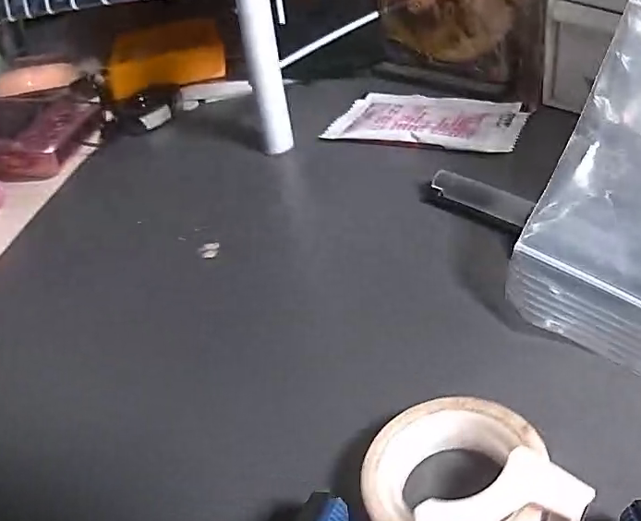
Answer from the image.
Input: the table located at column 126, row 381 further than 30 cm from cam
(yes/no)
Output: no
Input: The table located at column 126, row 381 from the point at column 425, row 196, distance?
Output: approx 12.3 cm
Input: How far does the camera sit from the point at column 558, row 416?
Output: About 13.1 cm from the camera.
